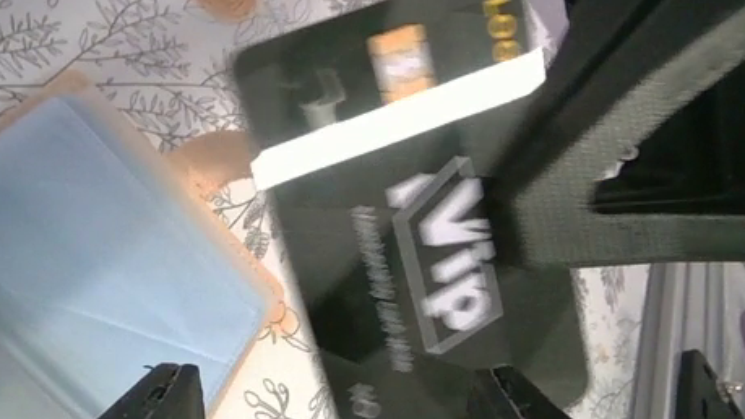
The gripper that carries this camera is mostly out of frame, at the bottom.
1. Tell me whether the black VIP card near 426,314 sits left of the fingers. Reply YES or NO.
NO.
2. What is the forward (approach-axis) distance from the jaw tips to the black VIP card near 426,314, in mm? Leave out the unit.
16
